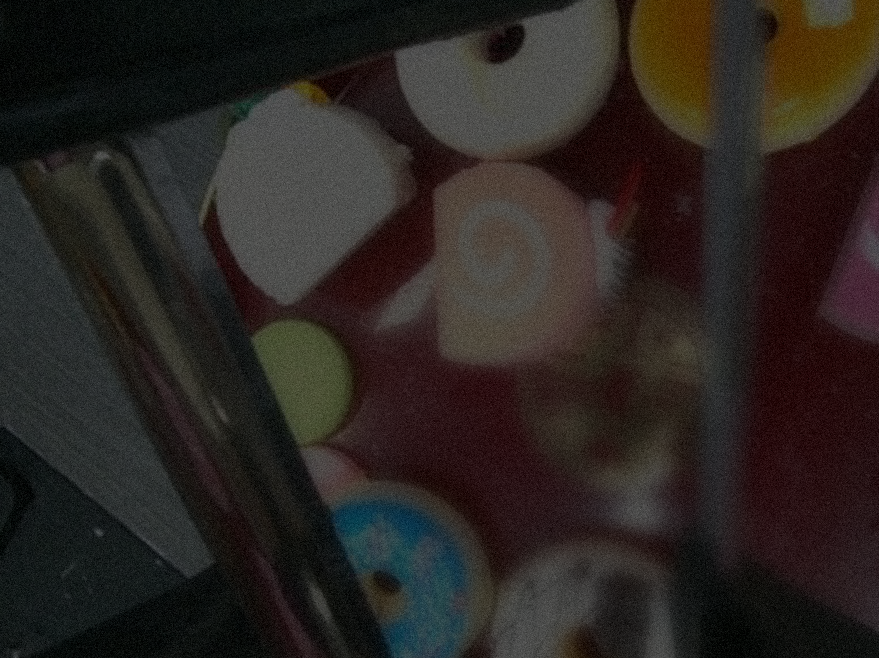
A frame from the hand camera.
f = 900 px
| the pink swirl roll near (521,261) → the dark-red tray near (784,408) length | 0.094 m |
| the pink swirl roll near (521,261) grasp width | 0.047 m |
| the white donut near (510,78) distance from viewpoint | 0.261 m |
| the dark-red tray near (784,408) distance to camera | 0.278 m |
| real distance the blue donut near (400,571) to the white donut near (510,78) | 0.152 m |
